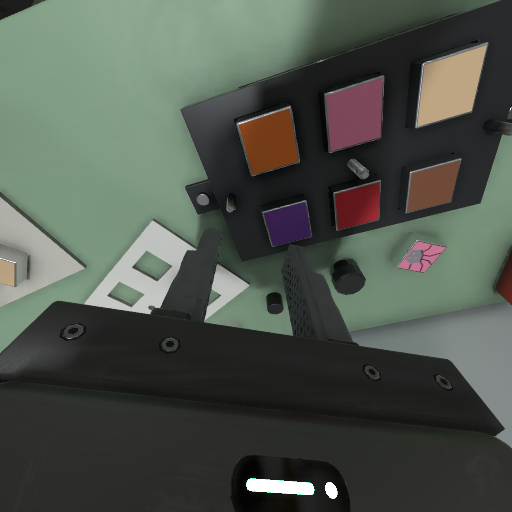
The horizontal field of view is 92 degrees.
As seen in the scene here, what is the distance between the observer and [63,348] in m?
0.05

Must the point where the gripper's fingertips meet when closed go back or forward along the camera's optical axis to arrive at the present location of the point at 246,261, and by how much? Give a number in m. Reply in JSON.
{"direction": "forward", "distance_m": 0.080}

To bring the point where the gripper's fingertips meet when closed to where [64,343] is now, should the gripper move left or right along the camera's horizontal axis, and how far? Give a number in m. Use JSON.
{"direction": "left", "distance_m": 0.038}

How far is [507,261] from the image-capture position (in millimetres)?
242

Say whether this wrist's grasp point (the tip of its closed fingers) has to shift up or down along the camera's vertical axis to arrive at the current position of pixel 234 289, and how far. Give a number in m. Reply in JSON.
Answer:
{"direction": "down", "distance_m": 0.037}

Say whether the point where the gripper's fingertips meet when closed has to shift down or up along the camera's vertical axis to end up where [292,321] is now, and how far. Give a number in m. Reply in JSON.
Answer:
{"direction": "down", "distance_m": 0.034}

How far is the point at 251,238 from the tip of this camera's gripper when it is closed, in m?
0.05

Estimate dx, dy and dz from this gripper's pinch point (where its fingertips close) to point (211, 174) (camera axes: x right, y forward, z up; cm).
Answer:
(-2.8, 1.2, 5.1)

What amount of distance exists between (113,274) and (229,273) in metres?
0.11

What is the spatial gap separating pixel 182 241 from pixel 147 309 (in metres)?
0.10

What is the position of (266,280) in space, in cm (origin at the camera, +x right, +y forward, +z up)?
(1.1, 24.8, -2.5)

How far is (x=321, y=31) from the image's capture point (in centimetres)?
13.6

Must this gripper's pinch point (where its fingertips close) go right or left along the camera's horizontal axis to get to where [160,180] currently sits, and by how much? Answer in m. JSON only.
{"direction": "left", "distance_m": 0.068}

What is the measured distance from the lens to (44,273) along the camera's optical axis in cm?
22.5

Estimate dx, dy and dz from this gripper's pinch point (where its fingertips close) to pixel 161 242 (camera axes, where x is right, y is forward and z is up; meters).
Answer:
(-0.079, 0.058, 0.008)

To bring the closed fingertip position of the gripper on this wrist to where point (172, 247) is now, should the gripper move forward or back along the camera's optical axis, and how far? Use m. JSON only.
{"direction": "forward", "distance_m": 0.061}

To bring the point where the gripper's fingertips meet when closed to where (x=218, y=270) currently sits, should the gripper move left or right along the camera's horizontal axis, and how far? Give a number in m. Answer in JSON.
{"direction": "left", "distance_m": 0.033}

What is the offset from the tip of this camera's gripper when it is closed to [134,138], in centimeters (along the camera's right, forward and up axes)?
(-7.9, 1.1, 7.5)

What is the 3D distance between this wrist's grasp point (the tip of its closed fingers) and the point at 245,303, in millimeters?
128

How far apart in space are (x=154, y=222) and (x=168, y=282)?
0.07 meters
